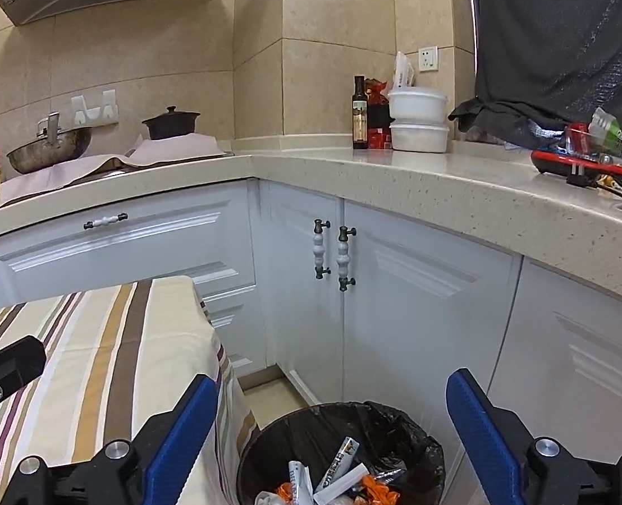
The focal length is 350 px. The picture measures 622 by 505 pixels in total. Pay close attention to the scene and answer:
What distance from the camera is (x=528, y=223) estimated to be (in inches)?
10.74

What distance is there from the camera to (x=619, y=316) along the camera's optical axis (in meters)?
0.217

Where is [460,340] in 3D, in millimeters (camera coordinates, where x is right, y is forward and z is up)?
(196, 412, -113)

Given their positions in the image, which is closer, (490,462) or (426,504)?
(490,462)

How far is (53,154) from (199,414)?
103.8 cm

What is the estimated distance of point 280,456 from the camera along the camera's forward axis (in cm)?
45.0

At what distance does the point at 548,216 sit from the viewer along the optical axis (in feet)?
0.826

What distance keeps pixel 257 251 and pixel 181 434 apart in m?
0.907

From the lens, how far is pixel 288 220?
31.56 inches

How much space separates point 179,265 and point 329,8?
3.029 ft

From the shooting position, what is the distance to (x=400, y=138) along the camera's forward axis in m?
0.943

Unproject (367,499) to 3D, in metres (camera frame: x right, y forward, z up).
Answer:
(0.076, 0.391, -0.347)

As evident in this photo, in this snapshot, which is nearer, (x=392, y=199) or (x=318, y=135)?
(x=392, y=199)

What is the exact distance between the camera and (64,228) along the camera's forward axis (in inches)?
27.14

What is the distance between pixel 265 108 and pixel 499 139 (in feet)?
2.399

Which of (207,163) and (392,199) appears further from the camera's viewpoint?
(207,163)

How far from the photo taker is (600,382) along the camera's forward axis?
0.771ft

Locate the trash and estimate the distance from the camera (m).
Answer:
(326, 501), 0.393 m
